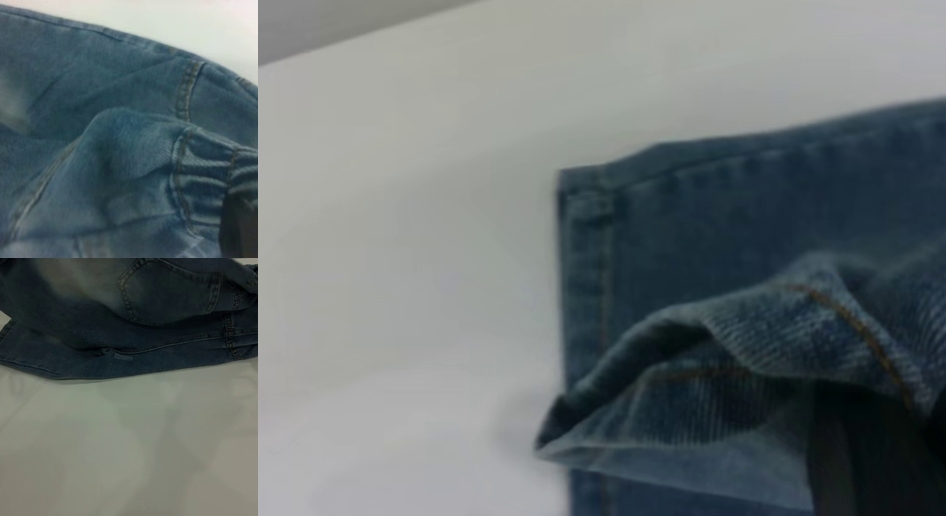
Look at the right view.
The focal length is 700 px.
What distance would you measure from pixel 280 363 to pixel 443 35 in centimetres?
16.3

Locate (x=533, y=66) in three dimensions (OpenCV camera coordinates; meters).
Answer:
(-0.032, -0.089, 0.327)

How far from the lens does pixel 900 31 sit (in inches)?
13.09

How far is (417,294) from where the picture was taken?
297 millimetres

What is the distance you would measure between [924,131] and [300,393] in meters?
0.288

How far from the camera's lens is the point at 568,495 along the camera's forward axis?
0.910 feet

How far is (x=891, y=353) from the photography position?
0.115 meters

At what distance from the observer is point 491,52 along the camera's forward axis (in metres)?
0.329

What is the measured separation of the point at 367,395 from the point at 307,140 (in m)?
0.117

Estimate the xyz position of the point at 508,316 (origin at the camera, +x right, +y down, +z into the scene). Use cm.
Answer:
(-3.9, 2.5, 29.6)

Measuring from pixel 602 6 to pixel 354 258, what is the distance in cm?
16.3

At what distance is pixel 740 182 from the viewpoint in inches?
12.12

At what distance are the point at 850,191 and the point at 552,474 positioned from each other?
0.174m

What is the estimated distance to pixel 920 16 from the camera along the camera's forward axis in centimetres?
33.5

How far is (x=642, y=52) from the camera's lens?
0.330 m

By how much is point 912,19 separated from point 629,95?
5.49 inches

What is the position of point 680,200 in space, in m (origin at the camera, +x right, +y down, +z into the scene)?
(0.034, -0.025, 0.305)

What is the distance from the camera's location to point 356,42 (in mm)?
329
